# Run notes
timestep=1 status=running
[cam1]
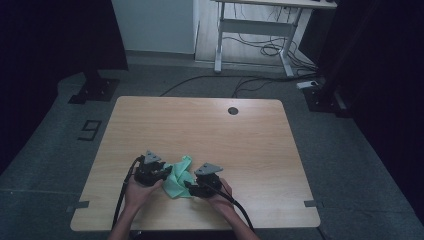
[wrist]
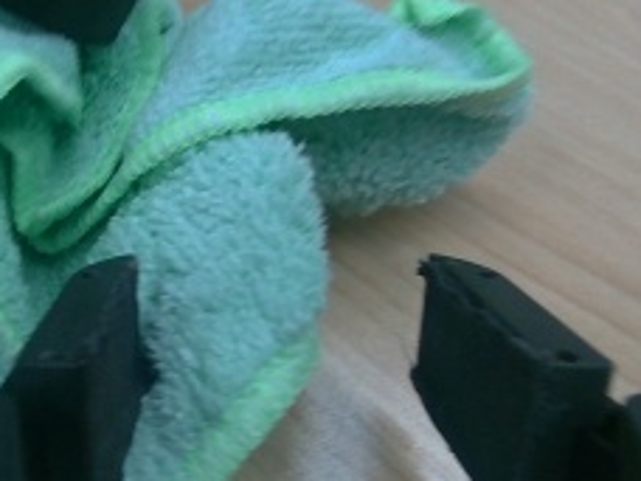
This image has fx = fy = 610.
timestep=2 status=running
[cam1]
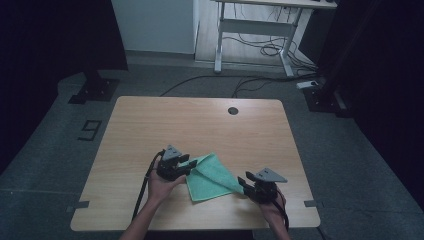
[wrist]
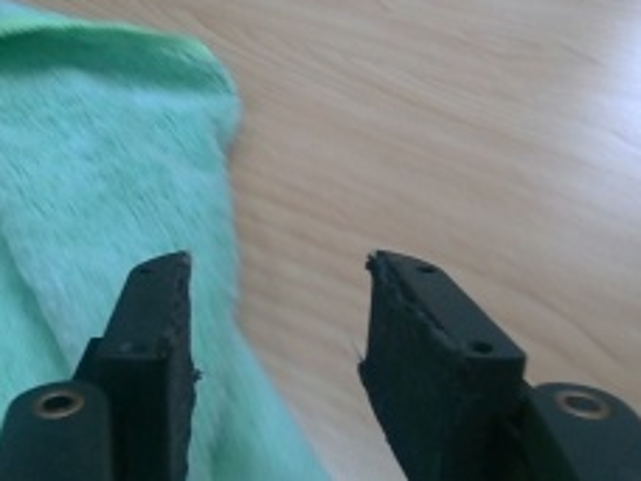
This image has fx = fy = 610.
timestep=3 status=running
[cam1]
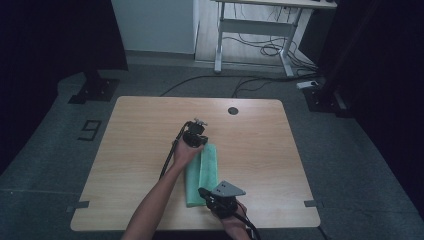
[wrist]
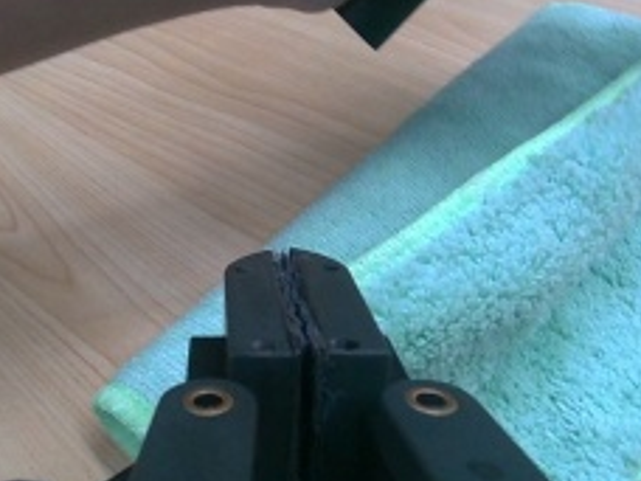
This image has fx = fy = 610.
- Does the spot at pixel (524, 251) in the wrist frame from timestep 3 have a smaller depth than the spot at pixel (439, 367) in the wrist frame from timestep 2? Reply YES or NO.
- NO.
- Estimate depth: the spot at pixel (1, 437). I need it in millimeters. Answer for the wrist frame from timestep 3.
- About 154mm.
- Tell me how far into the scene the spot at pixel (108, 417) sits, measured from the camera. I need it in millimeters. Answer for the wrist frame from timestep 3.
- About 151mm.
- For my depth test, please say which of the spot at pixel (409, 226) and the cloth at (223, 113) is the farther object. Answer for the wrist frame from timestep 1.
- The spot at pixel (409, 226).
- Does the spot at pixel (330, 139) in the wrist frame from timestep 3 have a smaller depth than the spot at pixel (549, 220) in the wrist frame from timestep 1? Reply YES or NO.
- NO.
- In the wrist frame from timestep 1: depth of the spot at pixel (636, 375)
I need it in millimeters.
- About 138mm.
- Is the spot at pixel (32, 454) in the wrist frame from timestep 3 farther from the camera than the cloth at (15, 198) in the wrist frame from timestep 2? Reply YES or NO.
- NO.
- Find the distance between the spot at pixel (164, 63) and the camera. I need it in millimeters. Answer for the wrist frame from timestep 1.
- About 116mm.
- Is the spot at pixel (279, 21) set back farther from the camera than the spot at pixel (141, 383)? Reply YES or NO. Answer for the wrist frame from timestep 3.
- YES.
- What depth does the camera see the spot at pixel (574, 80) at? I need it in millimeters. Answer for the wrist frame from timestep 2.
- About 288mm.
